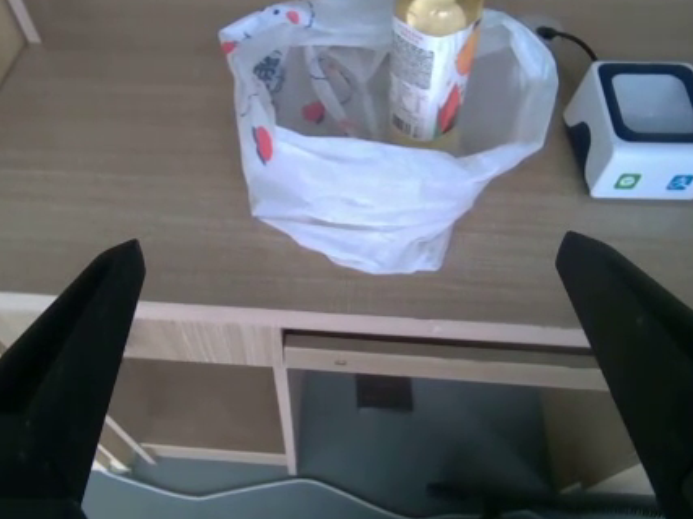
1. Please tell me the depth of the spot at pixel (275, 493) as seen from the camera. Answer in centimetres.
96.4
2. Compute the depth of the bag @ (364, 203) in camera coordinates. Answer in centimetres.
38.3
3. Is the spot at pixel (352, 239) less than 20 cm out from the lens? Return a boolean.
false
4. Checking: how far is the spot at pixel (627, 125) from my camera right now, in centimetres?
46.4
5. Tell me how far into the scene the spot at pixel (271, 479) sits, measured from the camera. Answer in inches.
38.5
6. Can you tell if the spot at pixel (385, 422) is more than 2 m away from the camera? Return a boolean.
false
